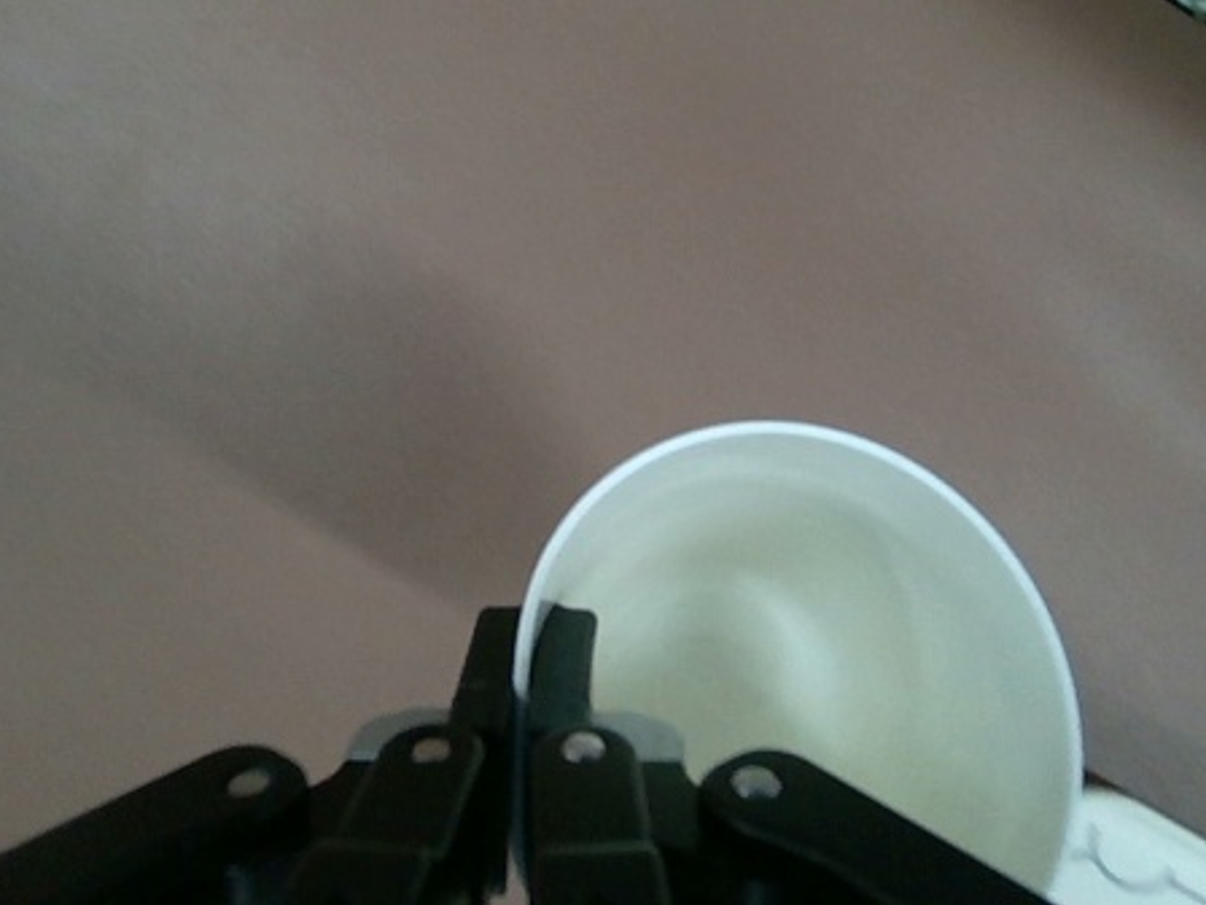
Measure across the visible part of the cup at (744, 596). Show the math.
Physical size: about 7.6 cm
Opposite edges: (555, 533), (1074, 706)
Size in pixels = sqrt((1074 - 555)^2 + (706 - 533)^2) = 547 px
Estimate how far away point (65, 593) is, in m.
0.301
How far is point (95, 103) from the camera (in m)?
0.313
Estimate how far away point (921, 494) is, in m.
0.156
